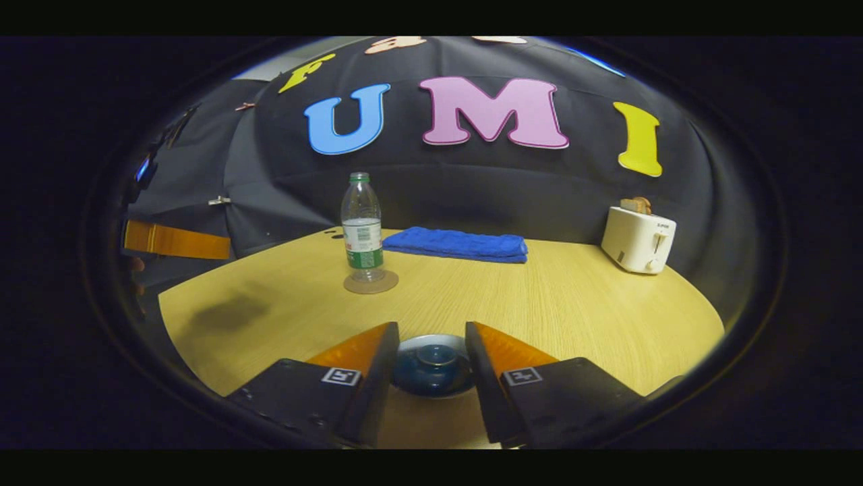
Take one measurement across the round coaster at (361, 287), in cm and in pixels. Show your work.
True size: about 9.8 cm
Edges: (344, 287), (398, 279)
Size in the image = sqrt((398 - 344)^2 + (287 - 279)^2) = 55 px
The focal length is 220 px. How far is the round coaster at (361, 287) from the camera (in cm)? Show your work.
Depth = focal length * true size / size in the image = 220 * 9.8 / 55 = 39.2 cm
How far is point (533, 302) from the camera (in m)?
0.303
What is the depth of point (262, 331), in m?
0.236
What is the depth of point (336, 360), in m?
0.093
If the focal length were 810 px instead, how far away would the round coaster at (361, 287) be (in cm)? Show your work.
Depth = focal length * true size / size in the image = 810 * 9.8 / 55 = 144.3 cm
